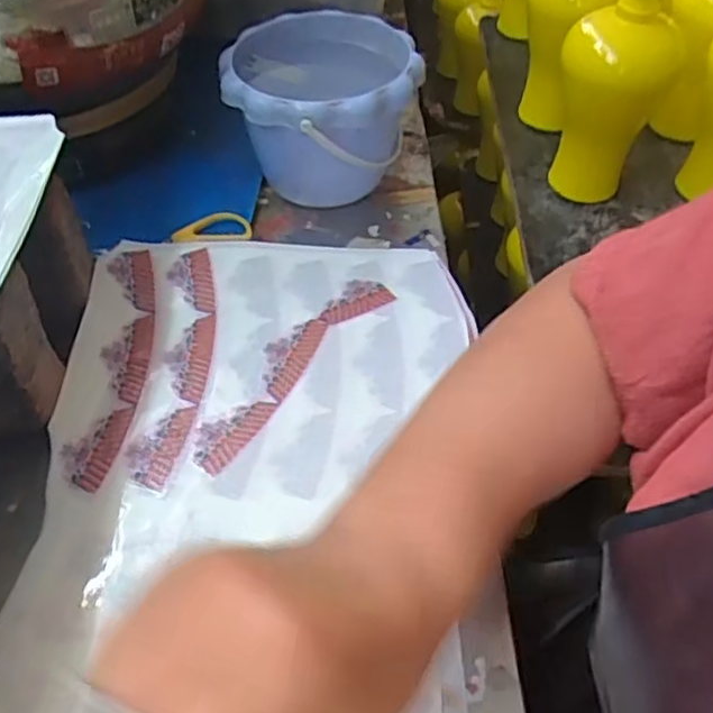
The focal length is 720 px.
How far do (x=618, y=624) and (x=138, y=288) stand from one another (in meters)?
0.404

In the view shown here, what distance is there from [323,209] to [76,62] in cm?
22.4

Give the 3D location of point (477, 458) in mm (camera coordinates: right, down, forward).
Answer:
(48, 41, 289)

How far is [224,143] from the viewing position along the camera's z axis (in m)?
0.652

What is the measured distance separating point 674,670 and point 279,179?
18.49 inches

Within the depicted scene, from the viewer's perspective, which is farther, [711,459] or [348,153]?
[348,153]

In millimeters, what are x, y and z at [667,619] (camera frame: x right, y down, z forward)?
(103, 87, 244)

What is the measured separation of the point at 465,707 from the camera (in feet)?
1.186

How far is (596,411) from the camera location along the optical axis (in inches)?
12.84

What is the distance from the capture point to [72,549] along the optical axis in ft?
1.339

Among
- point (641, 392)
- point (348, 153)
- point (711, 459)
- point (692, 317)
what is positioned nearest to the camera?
point (711, 459)

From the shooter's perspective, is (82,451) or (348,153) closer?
(82,451)

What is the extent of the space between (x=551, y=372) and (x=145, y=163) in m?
0.465

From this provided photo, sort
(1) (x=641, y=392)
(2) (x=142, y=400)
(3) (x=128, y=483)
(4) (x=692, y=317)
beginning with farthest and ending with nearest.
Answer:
(2) (x=142, y=400)
(3) (x=128, y=483)
(1) (x=641, y=392)
(4) (x=692, y=317)

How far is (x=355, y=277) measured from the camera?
553mm

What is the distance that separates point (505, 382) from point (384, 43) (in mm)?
375

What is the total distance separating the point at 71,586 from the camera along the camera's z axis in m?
0.393

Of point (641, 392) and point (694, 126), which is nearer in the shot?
point (641, 392)

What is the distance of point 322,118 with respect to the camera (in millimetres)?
505

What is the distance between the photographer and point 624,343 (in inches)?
12.65

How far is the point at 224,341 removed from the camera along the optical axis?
1.663 ft

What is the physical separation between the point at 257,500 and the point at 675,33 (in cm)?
54.7

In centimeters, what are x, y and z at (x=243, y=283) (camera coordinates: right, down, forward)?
(-8.6, -5.6, 54.0)
